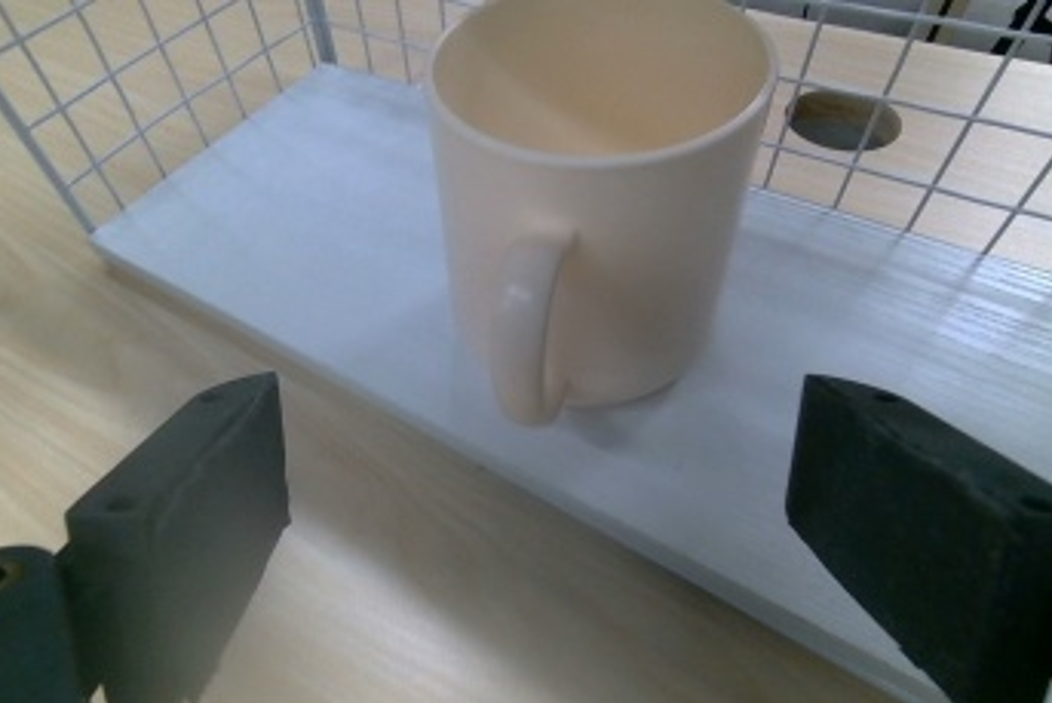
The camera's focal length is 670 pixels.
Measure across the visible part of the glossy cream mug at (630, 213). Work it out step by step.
Actual size ~ 7.0 cm
Endpoints: (443, 213), (737, 213)
Size in pixels = 737 - 443 = 294 px
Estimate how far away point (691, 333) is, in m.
0.184
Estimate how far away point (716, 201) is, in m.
0.146
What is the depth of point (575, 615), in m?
0.182
